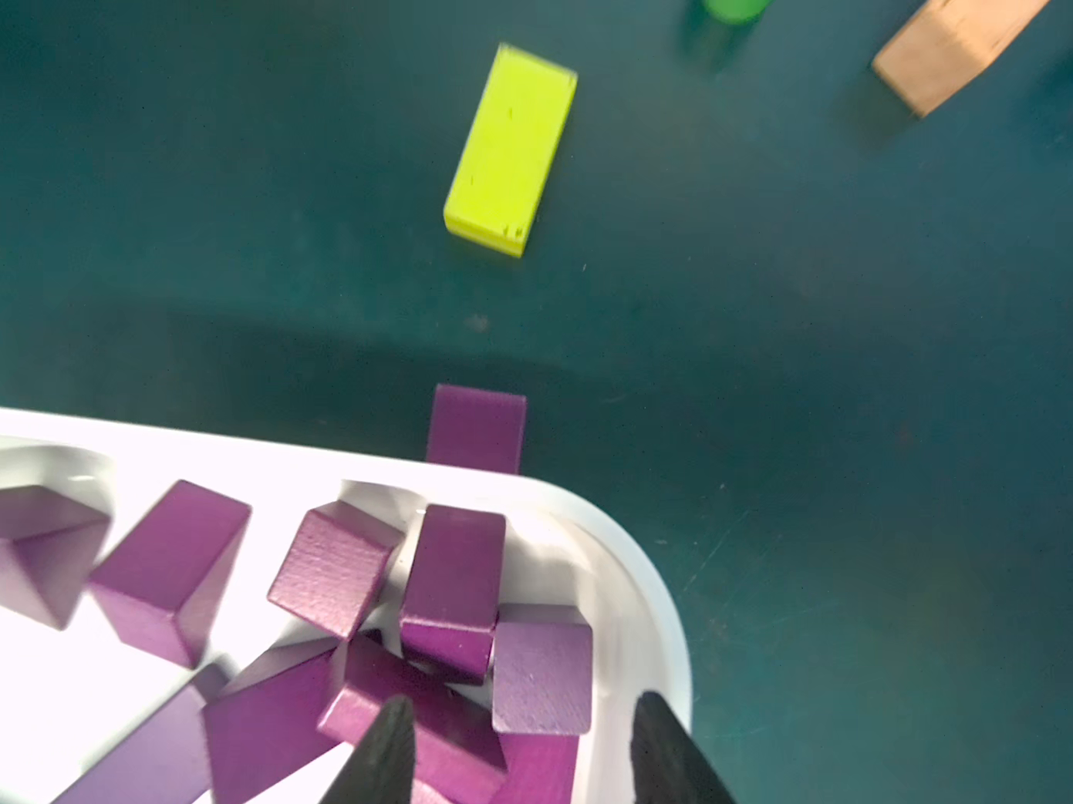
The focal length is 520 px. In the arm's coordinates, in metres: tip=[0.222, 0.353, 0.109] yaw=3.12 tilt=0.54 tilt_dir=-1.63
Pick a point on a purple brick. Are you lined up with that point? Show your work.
Purple brick: at (160, 580)
Where the gripper would land: (509, 636)
Error right in the picture ≈ -0.112 m
Error up in the picture ≈ 0.013 m
Picture right, in the arm's axes = (cos(yaw), sin(yaw)) = (cos(3.12), sin(3.12)) = (-1.000, 0.022)
Picture up, in the arm's axes = (-sin(yaw), cos(yaw)) = (-0.022, -1.000)
Move = error right * picture right + error up * picture up = -0.112 * (-1.000, 0.022) + 0.013 * (-0.022, -1.000) = (0.112, -0.015) m
New position = tip + move = (0.222, 0.353) + (0.112, -0.015) = (0.334, 0.338) m
Length of the move = sqrt(0.112^2 + (-0.015)^2) = 0.113 m
Lined up (within 0.02 m)? 0.113 >= 0.02, so no
